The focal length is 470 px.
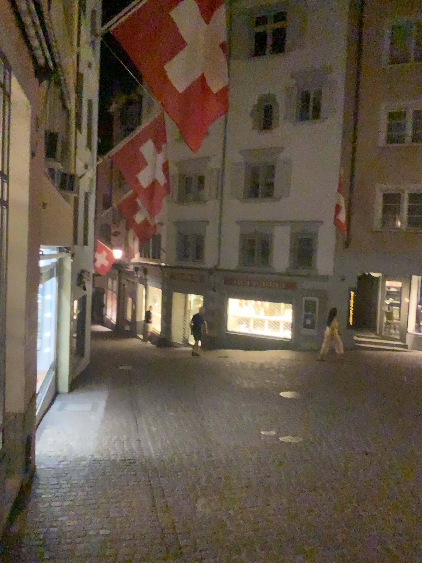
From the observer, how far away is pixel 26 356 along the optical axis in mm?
4367

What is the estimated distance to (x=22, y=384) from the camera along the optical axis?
4160 millimetres

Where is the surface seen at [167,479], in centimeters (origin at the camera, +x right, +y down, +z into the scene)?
(-42, 199, 459)

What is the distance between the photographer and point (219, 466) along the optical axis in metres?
4.94

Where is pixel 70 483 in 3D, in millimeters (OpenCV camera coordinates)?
(-1319, 1966, 4441)

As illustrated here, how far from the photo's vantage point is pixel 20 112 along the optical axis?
3545 millimetres

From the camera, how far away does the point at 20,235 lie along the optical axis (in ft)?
13.6

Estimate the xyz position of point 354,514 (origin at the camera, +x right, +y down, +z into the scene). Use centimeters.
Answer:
(117, 195, 384)

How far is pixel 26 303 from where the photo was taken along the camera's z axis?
4.38 metres

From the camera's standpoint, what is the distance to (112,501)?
4090mm

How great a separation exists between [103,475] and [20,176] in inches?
116

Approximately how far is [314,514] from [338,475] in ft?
3.22

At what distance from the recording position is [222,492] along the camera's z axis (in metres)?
4.28

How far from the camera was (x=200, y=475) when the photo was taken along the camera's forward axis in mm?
4703
